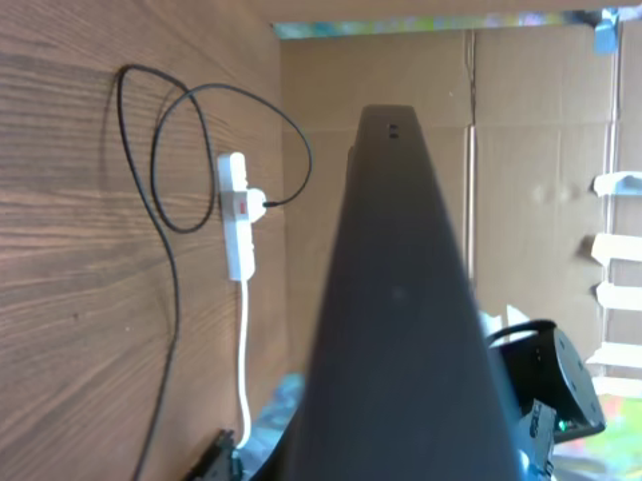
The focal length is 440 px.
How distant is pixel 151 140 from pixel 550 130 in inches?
33.35

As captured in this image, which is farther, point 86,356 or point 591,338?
point 591,338

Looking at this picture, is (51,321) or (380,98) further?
(380,98)

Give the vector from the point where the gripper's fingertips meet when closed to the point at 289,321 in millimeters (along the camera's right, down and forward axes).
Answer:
(-82, 171, 1012)

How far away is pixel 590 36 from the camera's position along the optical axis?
35.98 inches

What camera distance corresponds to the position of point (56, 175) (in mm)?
370

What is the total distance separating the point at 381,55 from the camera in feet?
3.29

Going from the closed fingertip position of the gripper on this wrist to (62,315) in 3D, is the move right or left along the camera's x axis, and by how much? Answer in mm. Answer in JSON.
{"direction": "left", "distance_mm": 220}

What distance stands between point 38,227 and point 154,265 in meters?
0.17

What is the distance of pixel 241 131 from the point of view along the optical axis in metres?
0.79

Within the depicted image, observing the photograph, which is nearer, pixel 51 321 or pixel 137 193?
pixel 51 321

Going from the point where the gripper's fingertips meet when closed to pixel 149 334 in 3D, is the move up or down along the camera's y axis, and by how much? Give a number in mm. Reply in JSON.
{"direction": "down", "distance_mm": 72}

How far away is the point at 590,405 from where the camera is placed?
0.24m

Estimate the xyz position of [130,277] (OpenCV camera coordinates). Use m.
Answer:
(-0.198, 0.038, 0.466)

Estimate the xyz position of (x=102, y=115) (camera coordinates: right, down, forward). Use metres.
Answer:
(-0.206, -0.119, 0.424)

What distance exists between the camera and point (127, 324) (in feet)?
1.52

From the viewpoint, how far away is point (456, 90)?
976 millimetres

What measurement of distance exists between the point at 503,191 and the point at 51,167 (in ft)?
2.92

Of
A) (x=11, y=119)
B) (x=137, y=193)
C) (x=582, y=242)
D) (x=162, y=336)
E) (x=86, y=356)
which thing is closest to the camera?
(x=11, y=119)

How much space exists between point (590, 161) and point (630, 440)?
676mm

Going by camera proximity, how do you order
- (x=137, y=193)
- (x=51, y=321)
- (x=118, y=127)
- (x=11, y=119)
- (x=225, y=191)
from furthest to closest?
(x=225, y=191), (x=137, y=193), (x=118, y=127), (x=51, y=321), (x=11, y=119)

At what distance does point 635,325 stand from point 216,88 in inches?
40.54

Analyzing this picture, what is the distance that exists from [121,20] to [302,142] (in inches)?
24.54

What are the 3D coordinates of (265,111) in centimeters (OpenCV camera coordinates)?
(-11.5, -27.3, 92.9)

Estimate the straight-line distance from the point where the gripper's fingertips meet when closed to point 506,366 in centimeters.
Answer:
18.7

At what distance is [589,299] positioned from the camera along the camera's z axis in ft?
3.18

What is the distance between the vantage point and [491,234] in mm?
993
